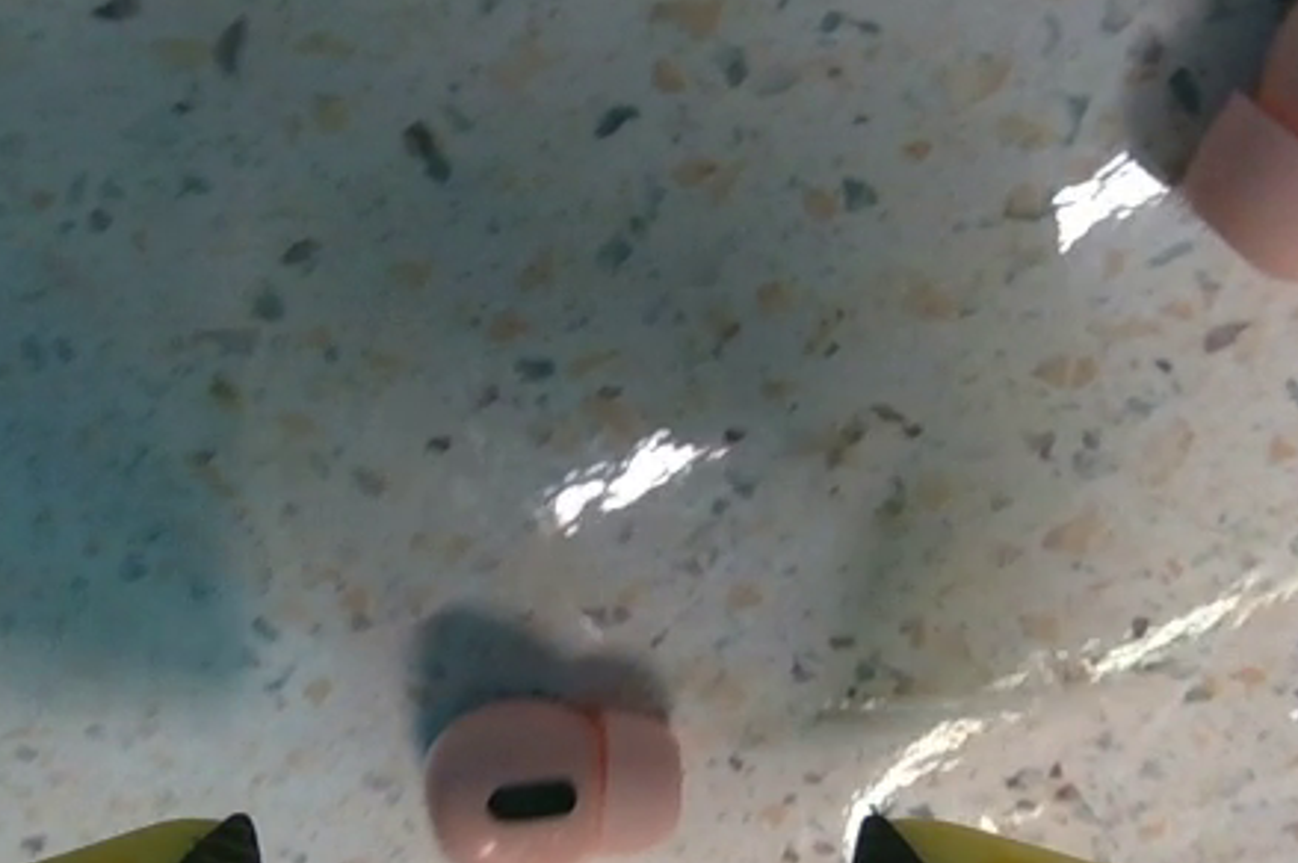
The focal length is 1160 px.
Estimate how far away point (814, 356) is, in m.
0.084
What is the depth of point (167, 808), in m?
0.115
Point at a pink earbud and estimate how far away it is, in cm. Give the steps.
Location: (542, 784)
Endpoints: (459, 862), (664, 721)
Span in the image = sqrt((664 - 459)**2 + (862 - 721)**2) = 249 px
True span ~ 2.1 cm
Depth = focal length * true span / span in the image = 1160 * 2.1 / 249 = 9.8 cm
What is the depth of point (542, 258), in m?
0.082
